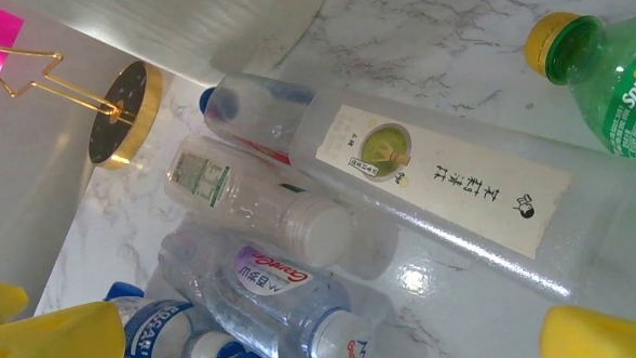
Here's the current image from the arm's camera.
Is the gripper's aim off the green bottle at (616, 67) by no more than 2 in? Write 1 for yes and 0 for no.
0

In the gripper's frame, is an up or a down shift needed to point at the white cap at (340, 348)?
Down.

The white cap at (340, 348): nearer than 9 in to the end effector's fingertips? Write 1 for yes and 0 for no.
1

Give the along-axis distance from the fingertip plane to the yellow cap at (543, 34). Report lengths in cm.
~13.4 cm.

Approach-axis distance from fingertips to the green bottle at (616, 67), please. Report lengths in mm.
~84 mm.

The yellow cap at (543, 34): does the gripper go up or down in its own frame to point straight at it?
Up.

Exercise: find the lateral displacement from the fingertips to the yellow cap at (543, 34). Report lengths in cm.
Right by 9.7 cm.

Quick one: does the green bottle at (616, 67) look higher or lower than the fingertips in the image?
Higher.

